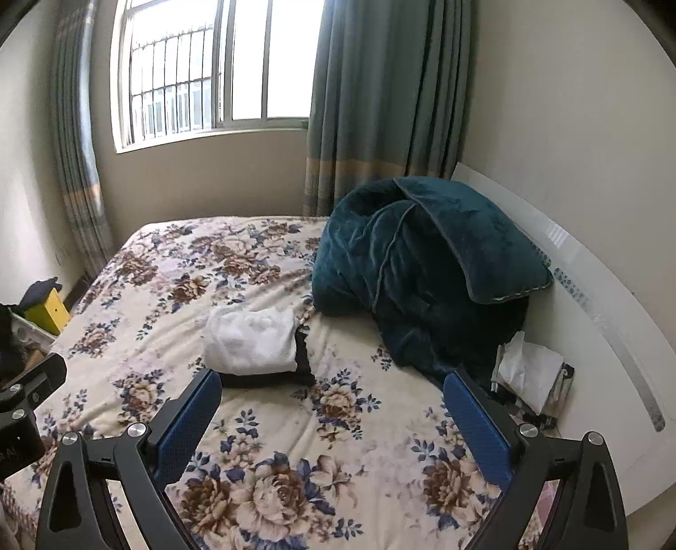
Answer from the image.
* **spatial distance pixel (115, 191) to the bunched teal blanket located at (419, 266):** 196.7 cm
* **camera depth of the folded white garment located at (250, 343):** 69.3 cm
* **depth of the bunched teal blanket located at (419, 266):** 92.6 cm
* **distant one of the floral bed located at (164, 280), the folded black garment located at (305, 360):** the floral bed
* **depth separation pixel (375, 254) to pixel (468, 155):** 41.6 cm
